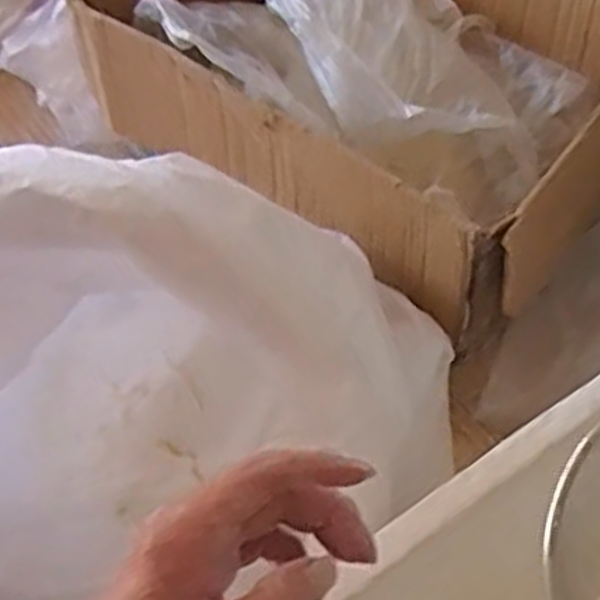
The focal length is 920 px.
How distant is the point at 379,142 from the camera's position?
0.867 meters

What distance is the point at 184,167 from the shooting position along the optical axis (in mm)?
648

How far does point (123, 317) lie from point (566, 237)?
41.5 centimetres

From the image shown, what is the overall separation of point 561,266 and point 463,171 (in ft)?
0.465

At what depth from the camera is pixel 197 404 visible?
777 millimetres

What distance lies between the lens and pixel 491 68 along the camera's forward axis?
0.946 m

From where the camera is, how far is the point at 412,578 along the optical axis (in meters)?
0.680

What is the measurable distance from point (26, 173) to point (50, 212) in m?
0.028

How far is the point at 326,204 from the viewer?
0.857 metres

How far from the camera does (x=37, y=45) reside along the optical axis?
101.4 cm

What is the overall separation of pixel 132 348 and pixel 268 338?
31.6 cm

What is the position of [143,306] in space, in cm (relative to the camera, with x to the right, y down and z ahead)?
(-14.0, 0.3, 87.3)

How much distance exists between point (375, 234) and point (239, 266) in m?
0.267

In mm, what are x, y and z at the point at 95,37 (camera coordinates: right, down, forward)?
(-192, -250, 880)

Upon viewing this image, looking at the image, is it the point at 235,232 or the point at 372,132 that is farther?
the point at 372,132

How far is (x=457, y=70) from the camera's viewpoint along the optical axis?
35.04 inches

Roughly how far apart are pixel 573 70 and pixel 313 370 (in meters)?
0.528

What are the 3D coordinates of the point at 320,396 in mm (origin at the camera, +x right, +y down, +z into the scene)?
(14, 59, 591)

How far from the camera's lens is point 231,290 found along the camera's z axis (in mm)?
593
